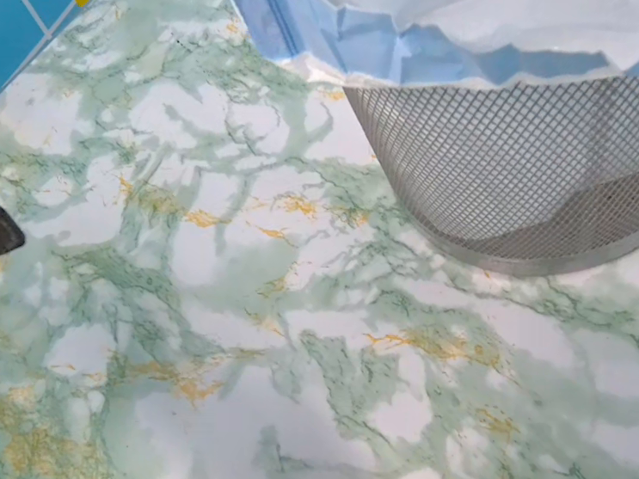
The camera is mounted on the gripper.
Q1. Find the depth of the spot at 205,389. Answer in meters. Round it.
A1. Around 0.33 meters

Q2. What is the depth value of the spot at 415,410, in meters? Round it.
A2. Around 0.28 meters

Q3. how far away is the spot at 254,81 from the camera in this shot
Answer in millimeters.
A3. Around 439 millimeters

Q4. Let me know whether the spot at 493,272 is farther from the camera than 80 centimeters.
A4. No

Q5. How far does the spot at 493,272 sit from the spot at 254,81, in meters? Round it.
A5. Around 0.23 meters

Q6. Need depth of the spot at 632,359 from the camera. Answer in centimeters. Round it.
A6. Around 26 centimeters

